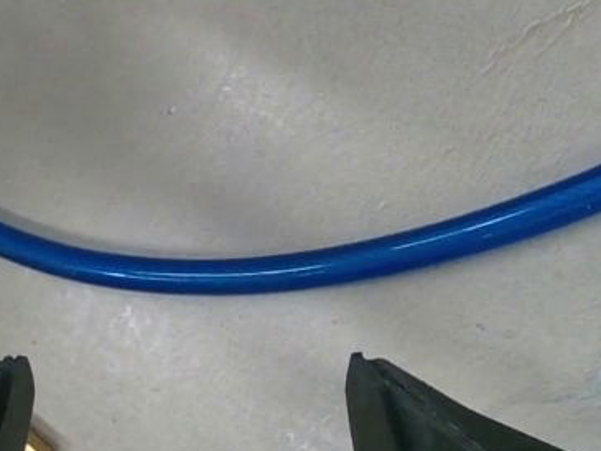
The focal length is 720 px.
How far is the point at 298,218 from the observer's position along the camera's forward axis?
0.225 meters

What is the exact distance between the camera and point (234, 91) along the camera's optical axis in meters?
0.227

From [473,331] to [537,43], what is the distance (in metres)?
0.083

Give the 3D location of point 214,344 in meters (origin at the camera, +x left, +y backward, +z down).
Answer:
(0.029, -0.233, 0.039)

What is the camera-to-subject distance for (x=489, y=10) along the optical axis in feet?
0.694

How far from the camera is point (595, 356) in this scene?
210 mm

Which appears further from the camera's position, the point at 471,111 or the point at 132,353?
the point at 132,353

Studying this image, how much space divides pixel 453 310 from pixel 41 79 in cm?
15.6

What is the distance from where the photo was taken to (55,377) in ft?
0.806

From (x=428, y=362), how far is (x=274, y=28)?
0.368 ft

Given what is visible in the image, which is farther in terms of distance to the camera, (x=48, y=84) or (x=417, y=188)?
(x=48, y=84)

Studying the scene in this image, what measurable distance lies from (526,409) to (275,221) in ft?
0.298

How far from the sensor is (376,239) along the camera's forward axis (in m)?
0.220

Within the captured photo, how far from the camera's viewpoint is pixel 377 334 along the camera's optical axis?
222 millimetres

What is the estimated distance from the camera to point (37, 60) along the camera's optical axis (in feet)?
0.791

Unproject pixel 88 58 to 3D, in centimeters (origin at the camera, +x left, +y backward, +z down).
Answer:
(7.3, -23.7, -5.7)

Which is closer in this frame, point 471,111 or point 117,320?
point 471,111

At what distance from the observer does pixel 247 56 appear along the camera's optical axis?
0.226m

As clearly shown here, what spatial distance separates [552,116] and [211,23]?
0.105 meters

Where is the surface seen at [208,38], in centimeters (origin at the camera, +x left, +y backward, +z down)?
(3.0, -22.8, -6.0)

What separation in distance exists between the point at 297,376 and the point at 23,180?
0.117 metres
